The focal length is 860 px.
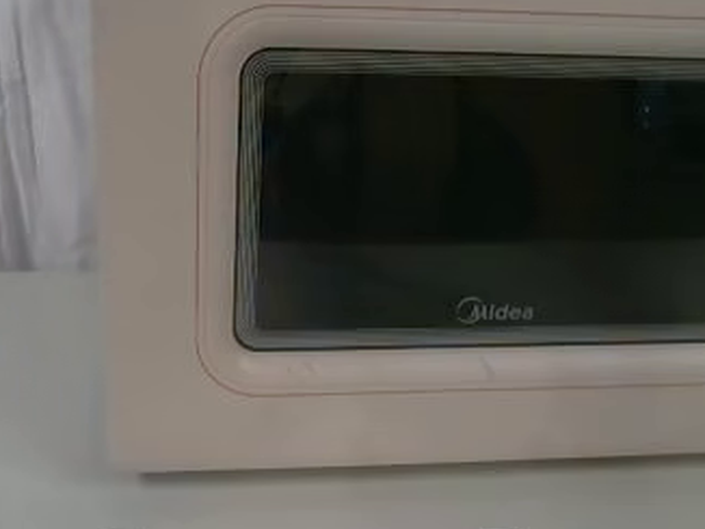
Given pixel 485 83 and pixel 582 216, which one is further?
pixel 582 216

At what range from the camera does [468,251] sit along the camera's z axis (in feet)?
1.204

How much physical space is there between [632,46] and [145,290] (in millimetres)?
211

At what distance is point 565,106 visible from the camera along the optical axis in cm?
34.9

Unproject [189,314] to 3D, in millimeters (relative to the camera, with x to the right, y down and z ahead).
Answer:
(-67, 20, 344)

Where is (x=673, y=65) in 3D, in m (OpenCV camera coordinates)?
(0.124, -0.078, 0.349)

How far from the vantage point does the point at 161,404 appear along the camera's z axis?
358mm

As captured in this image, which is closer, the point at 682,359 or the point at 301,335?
the point at 301,335

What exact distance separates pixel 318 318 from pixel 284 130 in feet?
0.273

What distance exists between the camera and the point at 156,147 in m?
0.314

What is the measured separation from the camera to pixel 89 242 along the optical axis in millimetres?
674

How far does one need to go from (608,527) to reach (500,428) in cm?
6.2

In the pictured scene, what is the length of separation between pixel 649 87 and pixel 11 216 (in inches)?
19.40

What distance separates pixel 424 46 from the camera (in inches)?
12.72

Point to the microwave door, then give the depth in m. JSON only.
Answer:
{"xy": [515, 201], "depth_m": 0.362}

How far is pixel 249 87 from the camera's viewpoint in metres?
0.316

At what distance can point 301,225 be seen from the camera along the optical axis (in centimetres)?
34.6

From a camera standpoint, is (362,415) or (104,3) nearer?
(104,3)
